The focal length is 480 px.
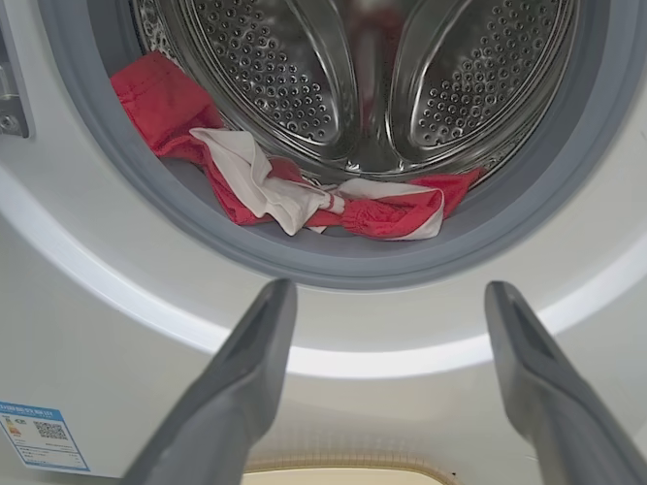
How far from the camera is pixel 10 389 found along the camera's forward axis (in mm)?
426

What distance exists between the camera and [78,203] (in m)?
0.34

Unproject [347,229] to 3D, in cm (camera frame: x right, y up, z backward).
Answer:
(1.9, 0.9, -36.6)

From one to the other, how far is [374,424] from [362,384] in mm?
52

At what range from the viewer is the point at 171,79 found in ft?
1.13

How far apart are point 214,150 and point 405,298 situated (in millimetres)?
175

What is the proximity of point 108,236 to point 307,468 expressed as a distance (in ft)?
0.82

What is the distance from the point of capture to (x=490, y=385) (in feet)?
1.30

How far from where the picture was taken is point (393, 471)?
41.4cm

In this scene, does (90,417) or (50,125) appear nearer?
(50,125)

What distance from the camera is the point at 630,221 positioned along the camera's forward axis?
287mm

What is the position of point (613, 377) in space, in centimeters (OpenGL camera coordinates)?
(23.8, -11.3, -35.8)

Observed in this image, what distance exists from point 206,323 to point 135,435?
14.9cm

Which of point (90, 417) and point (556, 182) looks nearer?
point (556, 182)

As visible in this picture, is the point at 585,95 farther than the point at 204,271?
No

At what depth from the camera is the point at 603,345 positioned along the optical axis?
0.34m

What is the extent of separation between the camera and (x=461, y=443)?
17.94 inches

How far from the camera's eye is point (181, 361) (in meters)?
0.39

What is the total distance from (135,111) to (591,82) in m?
0.28

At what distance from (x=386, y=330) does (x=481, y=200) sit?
0.13 m

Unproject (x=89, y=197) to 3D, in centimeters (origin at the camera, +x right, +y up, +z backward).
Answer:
(-15.2, 2.9, -33.9)
